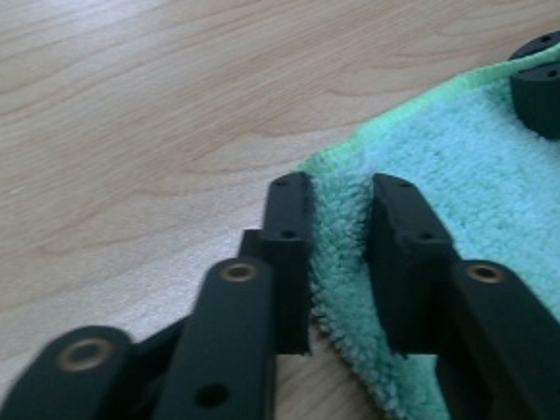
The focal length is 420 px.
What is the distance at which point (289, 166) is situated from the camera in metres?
0.12

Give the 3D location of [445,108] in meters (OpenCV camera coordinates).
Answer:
(0.049, -0.030, 0.120)

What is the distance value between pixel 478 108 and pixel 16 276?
0.13 metres

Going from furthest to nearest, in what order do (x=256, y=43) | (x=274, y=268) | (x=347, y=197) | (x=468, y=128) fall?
(x=256, y=43) > (x=468, y=128) > (x=347, y=197) > (x=274, y=268)

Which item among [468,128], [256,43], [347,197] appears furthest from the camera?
[256,43]

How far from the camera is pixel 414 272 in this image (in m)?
0.07

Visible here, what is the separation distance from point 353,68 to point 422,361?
97mm

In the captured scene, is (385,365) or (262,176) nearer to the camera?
(385,365)

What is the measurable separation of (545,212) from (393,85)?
0.06m

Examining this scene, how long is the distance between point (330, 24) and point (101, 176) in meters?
0.09

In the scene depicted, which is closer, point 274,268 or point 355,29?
point 274,268

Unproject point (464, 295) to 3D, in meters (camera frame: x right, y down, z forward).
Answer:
(0.028, 0.013, 0.060)

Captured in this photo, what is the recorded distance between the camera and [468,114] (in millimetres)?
120

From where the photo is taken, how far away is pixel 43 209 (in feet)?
0.36

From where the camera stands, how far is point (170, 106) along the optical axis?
126mm

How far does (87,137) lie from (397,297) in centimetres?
9.4

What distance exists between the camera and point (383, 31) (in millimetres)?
149

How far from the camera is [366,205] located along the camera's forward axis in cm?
9.5

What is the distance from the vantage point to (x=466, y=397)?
0.06 meters

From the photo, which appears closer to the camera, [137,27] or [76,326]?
[76,326]

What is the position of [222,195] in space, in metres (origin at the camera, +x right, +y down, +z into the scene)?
(-0.015, -0.004, 0.116)

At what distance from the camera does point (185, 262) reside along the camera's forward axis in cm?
10.7

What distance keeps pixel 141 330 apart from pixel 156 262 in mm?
17
